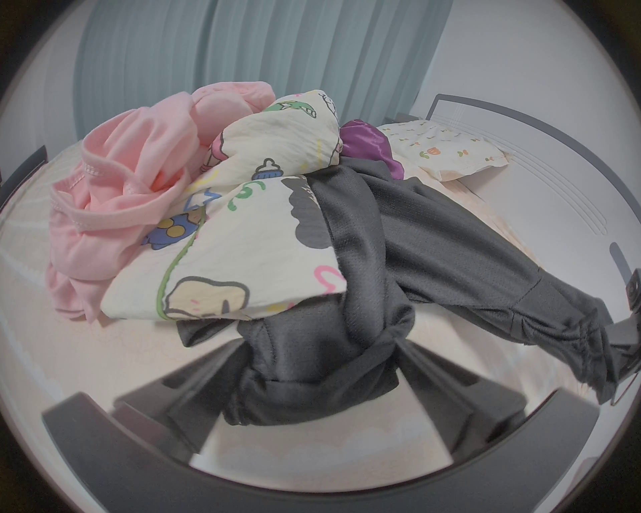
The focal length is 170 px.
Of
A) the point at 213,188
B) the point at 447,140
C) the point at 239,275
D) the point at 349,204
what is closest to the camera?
the point at 239,275

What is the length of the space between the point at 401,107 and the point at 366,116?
0.310m

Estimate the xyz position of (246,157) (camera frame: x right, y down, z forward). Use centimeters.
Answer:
(-4.2, -5.7, 8.7)

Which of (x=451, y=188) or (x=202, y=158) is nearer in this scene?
(x=202, y=158)

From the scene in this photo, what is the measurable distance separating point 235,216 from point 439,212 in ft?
0.435

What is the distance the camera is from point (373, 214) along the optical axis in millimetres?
110

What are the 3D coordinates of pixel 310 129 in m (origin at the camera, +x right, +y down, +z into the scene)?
(-0.006, -0.089, 0.105)

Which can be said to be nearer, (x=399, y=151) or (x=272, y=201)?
(x=272, y=201)

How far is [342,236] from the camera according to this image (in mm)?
99

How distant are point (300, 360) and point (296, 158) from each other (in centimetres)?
11.6

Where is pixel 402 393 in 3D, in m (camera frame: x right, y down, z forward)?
(0.050, 0.083, 0.081)

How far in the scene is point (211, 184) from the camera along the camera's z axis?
8.1cm

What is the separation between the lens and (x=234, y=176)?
0.085m

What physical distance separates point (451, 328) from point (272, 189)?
0.173m

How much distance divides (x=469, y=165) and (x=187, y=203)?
75.7 cm

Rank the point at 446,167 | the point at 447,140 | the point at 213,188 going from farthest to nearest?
the point at 447,140 → the point at 446,167 → the point at 213,188

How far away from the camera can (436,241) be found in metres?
0.108

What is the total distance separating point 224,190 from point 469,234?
0.526 feet

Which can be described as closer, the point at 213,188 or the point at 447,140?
the point at 213,188

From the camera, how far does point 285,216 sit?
7.8 centimetres

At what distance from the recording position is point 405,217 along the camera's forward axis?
12.6cm

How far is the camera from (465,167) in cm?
44.6

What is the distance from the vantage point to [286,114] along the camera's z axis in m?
0.094
